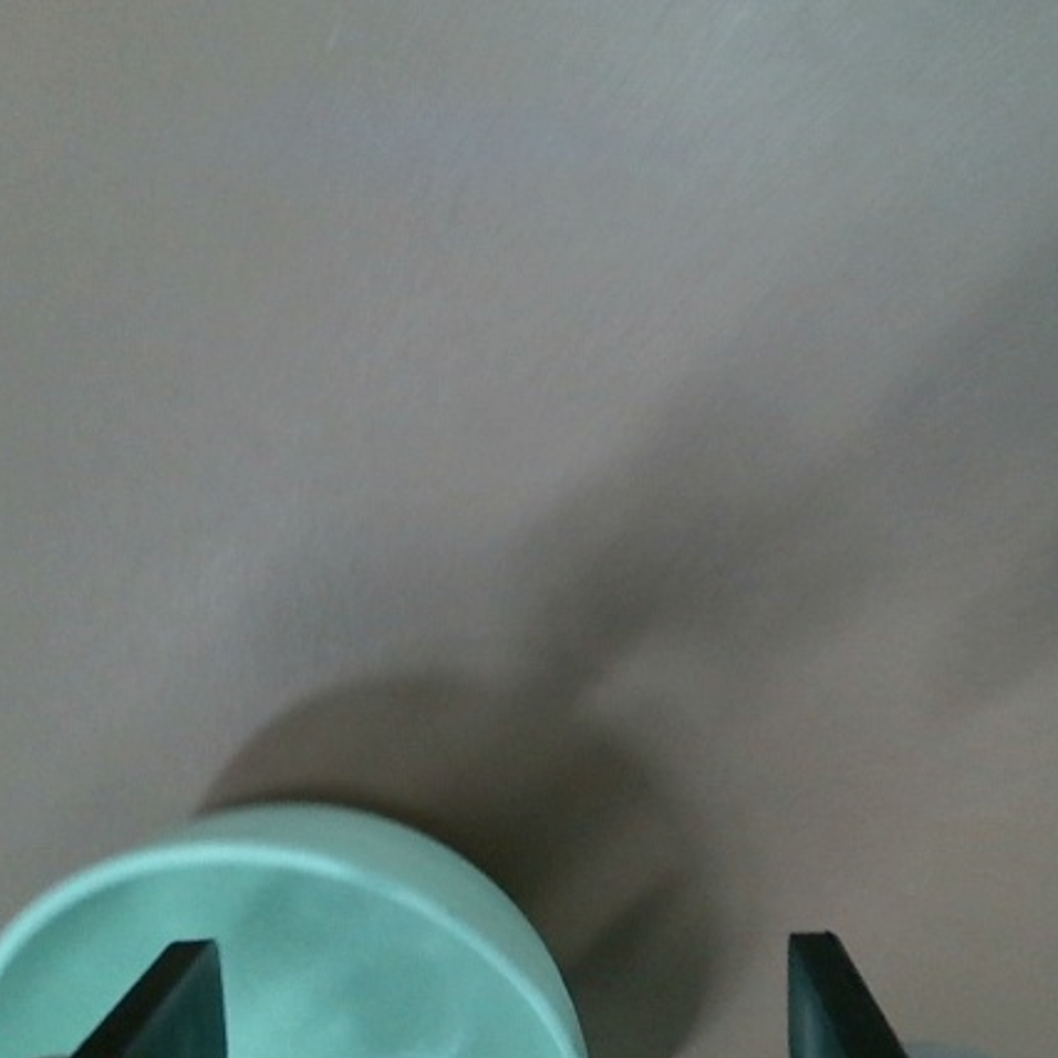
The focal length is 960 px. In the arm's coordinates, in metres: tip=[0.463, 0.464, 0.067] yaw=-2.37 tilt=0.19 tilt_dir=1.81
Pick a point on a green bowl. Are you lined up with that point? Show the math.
Green bowl: pixel (405, 1041)
Spot straight below the gripper: (550, 779)
Error right in the picture ≈ -0.036 m
Error up in the picture ≈ -0.066 m
Picture right, in the arm's axes = (cos(yaw), sin(yaw)) = (cos(-2.37), sin(-2.37)) = (-0.717, -0.697)
Picture up, in the arm's axes = (-sin(yaw), cos(yaw)) = (0.697, -0.717)
Move = error right * picture right + error up * picture up = -0.036 * (-0.717, -0.697) + (-0.066) * (0.697, -0.717) = (-0.020, 0.072) m
Target = tip + move = (0.463, 0.464) + (-0.020, 0.072) = (0.443, 0.536) m
Length of the move = sqrt((-0.020)^2 + 0.072^2) = 0.075 m
Lined up (within 0.02 m)? 0.075 >= 0.02, so no
